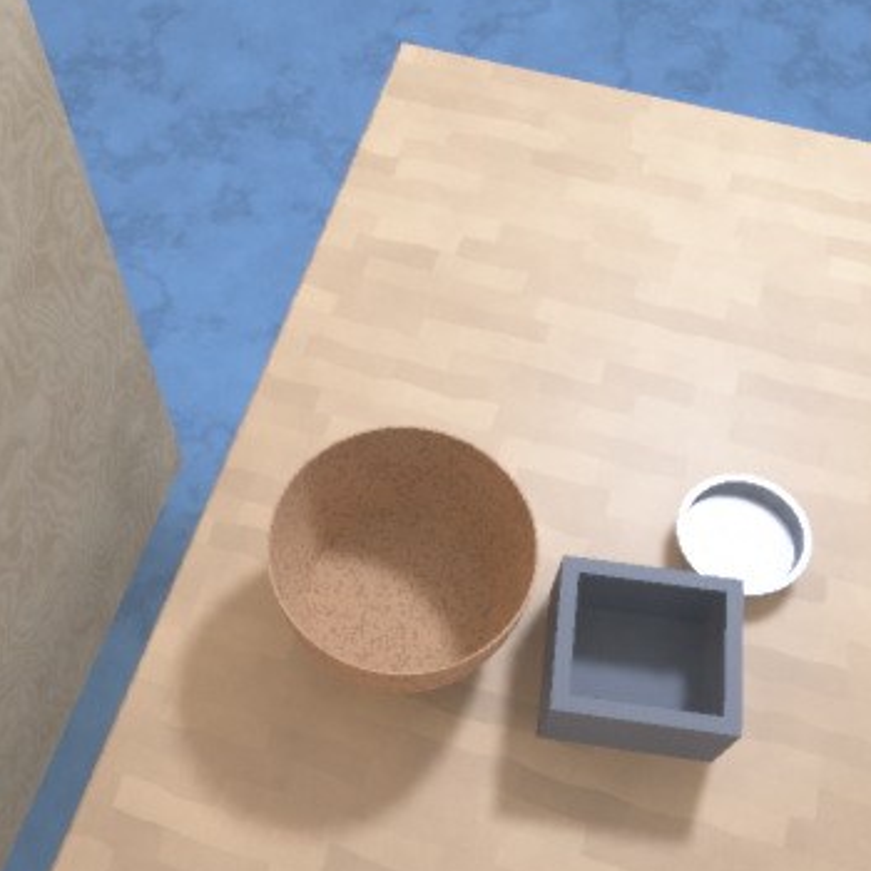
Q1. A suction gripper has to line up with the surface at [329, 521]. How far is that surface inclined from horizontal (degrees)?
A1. 69 deg.

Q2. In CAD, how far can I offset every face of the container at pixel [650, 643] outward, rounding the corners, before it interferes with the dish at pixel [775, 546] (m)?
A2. 0.007 m.

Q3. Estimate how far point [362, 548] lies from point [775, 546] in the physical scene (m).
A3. 0.191 m.

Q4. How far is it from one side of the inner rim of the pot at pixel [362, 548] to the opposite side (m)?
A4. 0.109 m.

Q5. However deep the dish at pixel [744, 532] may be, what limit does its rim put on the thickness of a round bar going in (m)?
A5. 0.054 m.

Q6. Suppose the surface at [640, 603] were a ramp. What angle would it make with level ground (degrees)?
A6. 88 deg.

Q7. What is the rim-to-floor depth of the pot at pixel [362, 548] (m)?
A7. 0.060 m.

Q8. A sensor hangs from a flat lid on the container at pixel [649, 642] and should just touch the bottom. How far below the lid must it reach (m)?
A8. 0.038 m.

